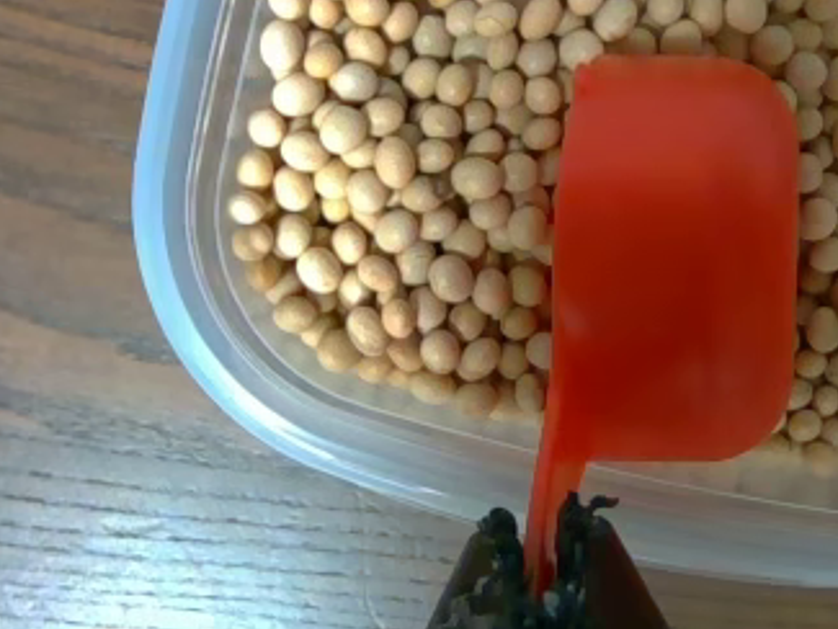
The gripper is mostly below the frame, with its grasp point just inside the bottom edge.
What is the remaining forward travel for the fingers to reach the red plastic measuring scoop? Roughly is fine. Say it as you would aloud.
three centimetres
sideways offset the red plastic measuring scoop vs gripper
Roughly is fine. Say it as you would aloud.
two centimetres right
